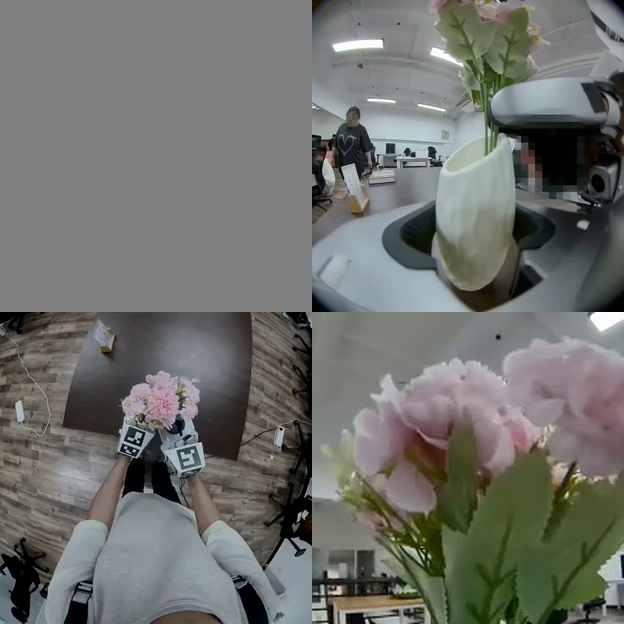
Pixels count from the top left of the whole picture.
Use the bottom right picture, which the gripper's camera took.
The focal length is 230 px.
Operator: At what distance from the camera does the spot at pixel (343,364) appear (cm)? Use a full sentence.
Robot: The distance between the lens and the spot at pixel (343,364) is 302.4 cm.
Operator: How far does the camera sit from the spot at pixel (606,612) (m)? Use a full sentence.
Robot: The estimated depth of the spot at pixel (606,612) from the camera is 3.557 m.
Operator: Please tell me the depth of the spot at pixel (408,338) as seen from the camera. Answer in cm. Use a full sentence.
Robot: The estimated depth of the spot at pixel (408,338) from the camera is 279.1 cm.
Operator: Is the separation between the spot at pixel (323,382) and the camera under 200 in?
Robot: Yes.
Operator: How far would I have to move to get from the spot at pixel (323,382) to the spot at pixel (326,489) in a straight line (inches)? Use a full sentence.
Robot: The segment joining the spot at pixel (323,382) and the spot at pixel (326,489) has a length of 61.5 in.
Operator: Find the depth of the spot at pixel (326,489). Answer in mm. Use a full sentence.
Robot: From where the picture was taken, the spot at pixel (326,489) is about 3148 mm away.
